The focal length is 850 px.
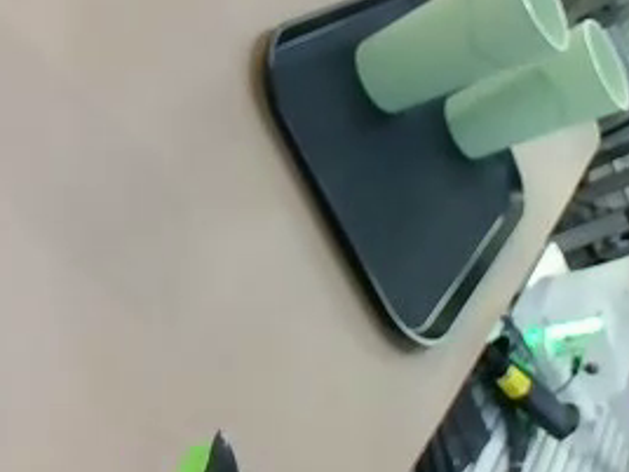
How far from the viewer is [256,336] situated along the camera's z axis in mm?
506

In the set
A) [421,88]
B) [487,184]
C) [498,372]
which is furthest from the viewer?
[498,372]

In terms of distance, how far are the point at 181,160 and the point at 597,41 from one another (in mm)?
438

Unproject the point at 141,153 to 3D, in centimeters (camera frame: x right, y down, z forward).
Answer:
(-9.8, -4.5, 47.7)

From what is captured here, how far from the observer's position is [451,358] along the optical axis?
2.193ft

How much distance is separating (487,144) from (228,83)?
0.316 m

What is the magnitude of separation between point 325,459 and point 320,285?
117 millimetres

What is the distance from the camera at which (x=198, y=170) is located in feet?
1.676

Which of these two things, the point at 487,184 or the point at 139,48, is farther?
the point at 487,184

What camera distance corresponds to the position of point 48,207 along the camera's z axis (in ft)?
1.355

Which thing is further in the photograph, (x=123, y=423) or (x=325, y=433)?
(x=325, y=433)

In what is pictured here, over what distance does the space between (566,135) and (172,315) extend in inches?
29.88

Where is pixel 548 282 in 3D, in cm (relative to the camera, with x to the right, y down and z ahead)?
(32.5, 7.0, 117.0)

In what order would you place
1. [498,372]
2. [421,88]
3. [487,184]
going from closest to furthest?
[421,88], [487,184], [498,372]

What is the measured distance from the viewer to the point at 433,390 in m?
0.633

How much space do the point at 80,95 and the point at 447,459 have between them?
56.5 cm

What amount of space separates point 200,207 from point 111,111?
78 millimetres

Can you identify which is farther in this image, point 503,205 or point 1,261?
point 503,205

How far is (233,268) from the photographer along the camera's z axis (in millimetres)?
507

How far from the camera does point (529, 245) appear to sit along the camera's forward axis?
853 mm

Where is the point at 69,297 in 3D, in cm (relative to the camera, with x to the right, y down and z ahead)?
(-12.0, 3.2, 40.8)

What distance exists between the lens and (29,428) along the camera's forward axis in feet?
1.202

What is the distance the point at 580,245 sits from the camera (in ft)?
8.508
